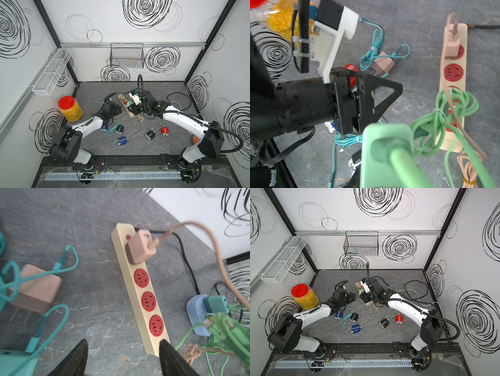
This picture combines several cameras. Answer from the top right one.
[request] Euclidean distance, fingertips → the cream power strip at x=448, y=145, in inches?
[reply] The separation between the fingertips and the cream power strip at x=448, y=145 measures 7 inches.
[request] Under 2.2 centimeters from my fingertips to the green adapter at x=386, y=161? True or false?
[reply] False
